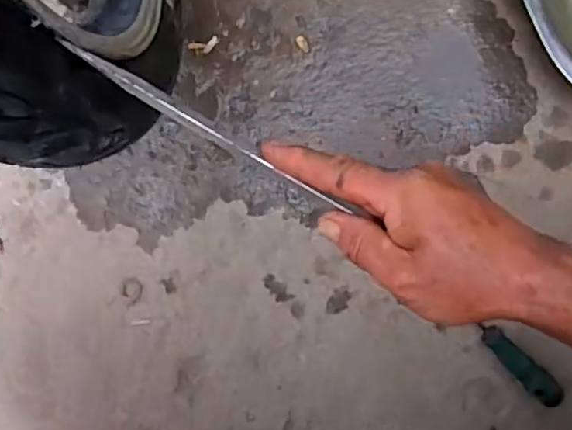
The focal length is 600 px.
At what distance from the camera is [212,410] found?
0.655 meters

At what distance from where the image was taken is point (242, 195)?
25.27 inches

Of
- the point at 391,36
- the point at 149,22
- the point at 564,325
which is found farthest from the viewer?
the point at 391,36

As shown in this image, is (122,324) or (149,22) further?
(122,324)

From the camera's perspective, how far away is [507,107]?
1.998 feet

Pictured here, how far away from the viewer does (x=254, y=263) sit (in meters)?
0.645

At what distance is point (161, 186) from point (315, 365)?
24.4 centimetres

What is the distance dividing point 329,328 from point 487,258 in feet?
1.184

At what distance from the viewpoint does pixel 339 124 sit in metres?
0.626

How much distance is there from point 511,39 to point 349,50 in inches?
6.93

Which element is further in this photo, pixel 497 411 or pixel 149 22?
pixel 497 411

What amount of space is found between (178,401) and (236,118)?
11.64 inches

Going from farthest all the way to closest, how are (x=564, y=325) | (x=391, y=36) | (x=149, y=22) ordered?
(x=391, y=36), (x=149, y=22), (x=564, y=325)

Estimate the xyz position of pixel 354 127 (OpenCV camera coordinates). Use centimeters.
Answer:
(7.4, -9.3, 62.4)

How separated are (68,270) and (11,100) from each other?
39.3 centimetres

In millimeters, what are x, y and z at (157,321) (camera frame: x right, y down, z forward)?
(-126, 104, 653)

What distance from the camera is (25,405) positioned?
0.675 meters

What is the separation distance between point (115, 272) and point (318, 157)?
0.386 metres

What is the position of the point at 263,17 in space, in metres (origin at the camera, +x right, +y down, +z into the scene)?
(-0.023, -0.211, 0.626)

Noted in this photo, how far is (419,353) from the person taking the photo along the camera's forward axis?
2.076ft

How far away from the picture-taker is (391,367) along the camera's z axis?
637 mm

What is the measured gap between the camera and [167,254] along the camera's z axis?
2.132 ft
